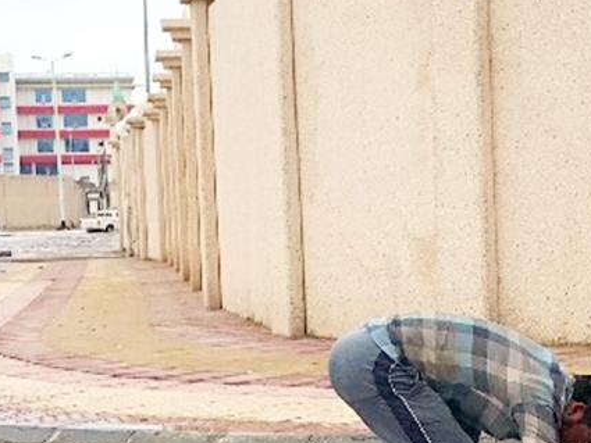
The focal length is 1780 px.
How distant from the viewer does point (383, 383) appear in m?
6.01

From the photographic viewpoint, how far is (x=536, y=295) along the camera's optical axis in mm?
13052

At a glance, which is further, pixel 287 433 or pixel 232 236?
pixel 232 236

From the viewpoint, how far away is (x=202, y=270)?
2123 cm

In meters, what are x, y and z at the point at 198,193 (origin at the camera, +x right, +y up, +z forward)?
(-1.19, 0.34, 21.79)

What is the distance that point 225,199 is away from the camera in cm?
1880

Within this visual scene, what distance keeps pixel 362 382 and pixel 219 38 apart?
510 inches

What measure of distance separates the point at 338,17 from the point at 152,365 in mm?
3242

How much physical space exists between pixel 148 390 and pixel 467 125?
10.1 feet

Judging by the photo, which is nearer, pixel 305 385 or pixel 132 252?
pixel 305 385

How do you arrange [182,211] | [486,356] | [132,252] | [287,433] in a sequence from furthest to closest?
[132,252] > [182,211] > [287,433] > [486,356]

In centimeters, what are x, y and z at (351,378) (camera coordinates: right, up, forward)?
(19, -54, 608)

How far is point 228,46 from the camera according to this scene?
1798cm

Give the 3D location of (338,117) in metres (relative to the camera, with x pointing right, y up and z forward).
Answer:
(0.35, 0.85, 14.53)

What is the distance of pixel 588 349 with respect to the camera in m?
12.6

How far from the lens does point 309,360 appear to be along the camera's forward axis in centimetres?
1337

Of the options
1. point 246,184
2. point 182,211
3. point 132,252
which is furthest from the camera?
point 132,252

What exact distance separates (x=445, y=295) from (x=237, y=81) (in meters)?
5.08

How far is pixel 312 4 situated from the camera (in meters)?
15.0

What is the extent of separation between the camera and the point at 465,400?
6.10 m

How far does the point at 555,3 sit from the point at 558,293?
2.11 metres

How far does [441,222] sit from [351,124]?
5.03 ft
